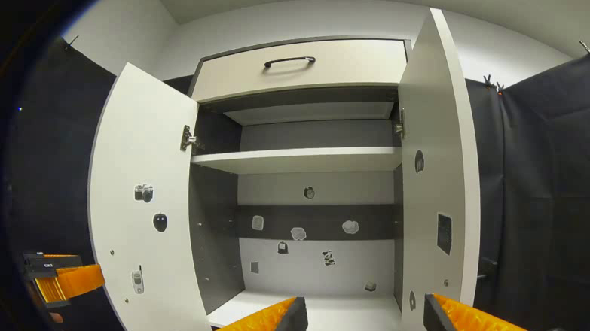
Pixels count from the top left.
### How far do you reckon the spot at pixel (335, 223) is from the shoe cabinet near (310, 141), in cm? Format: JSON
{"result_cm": 30.5}

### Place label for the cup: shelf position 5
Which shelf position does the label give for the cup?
Shelf position 5

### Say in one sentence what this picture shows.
A cabinet with both doors wide open shows a shelf inside and small pictures stuck on its doors and back, with dark curtains on either side and orange-and-black gripper parts at the edge of the view.

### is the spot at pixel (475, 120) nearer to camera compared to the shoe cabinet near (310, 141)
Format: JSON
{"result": false}

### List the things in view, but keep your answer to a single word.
Cabinet

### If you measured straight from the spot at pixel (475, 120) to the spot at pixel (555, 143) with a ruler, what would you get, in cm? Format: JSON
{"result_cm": 42.8}

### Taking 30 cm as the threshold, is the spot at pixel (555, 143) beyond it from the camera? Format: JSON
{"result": true}

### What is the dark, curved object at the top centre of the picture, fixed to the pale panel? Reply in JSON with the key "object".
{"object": "drawer handle"}

